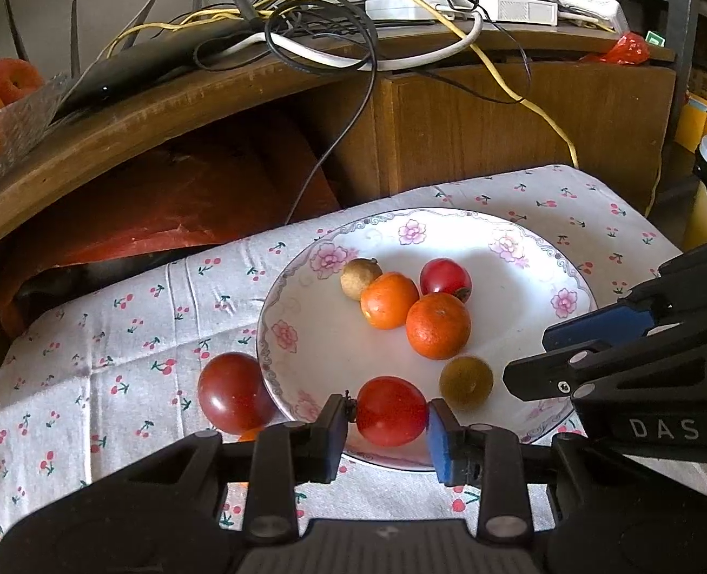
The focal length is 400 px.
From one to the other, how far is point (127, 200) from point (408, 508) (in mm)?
318

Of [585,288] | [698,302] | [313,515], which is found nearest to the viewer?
[698,302]

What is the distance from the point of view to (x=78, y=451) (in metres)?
0.190

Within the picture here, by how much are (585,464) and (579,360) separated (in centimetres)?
4.7

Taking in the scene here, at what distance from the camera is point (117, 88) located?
26.5 cm

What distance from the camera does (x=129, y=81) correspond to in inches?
10.49

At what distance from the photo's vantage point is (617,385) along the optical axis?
8.3 centimetres

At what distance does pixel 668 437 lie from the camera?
0.210ft

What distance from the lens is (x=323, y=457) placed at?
0.103m

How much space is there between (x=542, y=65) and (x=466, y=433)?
1.120 ft

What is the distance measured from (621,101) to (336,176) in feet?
1.136

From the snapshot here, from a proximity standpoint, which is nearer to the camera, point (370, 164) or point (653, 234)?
point (653, 234)

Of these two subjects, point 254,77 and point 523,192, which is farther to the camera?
point 523,192

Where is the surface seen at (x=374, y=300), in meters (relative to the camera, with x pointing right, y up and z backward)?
(0.011, -0.007, -0.216)

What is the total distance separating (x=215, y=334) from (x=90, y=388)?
100mm

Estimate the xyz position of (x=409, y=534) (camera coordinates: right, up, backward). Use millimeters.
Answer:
(8, -38, -53)

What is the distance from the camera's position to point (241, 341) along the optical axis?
0.245 m

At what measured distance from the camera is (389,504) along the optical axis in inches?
6.38

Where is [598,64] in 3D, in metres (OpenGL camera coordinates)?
(0.249, 0.240, -0.317)

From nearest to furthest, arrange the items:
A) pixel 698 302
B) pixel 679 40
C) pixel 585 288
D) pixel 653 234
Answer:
pixel 698 302 < pixel 585 288 < pixel 653 234 < pixel 679 40

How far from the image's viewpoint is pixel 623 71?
1.070 ft

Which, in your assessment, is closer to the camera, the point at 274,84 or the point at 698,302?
the point at 698,302

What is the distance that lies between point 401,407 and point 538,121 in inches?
12.40
